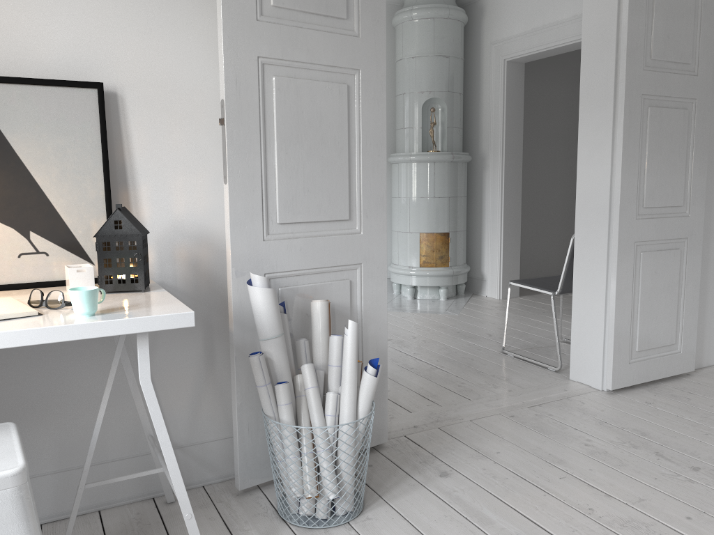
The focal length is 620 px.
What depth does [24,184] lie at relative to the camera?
1.81 metres

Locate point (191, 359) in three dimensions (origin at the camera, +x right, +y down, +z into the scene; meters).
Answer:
(-0.58, 0.33, 2.17)

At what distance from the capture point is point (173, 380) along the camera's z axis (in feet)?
7.04

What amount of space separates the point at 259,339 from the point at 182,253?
41 centimetres

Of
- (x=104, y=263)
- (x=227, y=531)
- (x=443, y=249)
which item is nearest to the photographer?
(x=104, y=263)

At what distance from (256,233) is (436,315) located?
3178mm

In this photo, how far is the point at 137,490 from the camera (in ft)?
6.99

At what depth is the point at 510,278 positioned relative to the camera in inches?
226

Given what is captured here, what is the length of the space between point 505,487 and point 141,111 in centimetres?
179

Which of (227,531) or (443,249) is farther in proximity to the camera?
(443,249)

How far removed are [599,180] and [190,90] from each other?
2.07 meters

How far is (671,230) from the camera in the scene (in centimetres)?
320

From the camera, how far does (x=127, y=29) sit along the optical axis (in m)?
1.96

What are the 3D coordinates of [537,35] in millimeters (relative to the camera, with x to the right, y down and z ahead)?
(1474, -1884, 5057)

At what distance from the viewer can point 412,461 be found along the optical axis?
2405mm

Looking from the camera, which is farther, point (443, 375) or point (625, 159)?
point (443, 375)

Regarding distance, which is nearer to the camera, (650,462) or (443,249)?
(650,462)

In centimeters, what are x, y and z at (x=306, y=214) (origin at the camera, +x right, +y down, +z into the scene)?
(-18, -18, 219)

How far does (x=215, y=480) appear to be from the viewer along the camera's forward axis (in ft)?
7.38

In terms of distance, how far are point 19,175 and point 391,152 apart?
4.41 metres

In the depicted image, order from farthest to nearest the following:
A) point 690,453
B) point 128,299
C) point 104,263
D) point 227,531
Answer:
point 690,453
point 227,531
point 104,263
point 128,299

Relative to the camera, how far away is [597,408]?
9.67 feet

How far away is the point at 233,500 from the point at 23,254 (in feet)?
3.45
